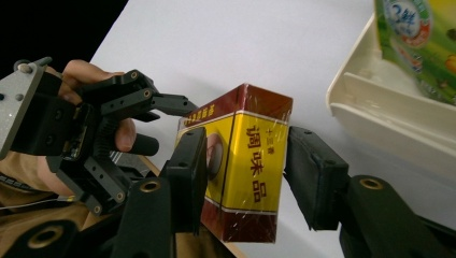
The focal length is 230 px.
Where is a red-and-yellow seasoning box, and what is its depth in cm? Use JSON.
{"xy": [242, 161], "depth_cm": 9.6}
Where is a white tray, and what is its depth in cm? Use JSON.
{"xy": [376, 108], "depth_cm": 20.0}
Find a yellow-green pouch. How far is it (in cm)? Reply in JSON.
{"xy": [413, 43], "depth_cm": 15.4}
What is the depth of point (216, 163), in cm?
9.3
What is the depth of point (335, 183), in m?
0.070
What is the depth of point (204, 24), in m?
0.382
